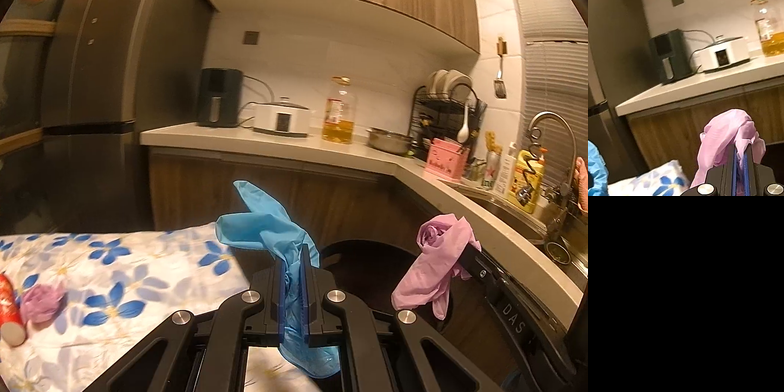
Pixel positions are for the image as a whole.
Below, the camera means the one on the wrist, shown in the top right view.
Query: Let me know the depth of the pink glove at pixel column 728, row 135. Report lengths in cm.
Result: Roughly 12.0 centimeters.
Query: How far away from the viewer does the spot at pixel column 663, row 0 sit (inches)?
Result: Roughly 53.3 inches.
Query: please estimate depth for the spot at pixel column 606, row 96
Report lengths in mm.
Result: Roughly 965 millimeters.
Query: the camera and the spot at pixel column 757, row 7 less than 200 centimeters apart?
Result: Yes.
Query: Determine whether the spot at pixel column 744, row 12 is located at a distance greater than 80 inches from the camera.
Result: No.
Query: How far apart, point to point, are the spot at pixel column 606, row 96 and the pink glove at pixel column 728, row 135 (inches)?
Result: Roughly 37.5 inches.
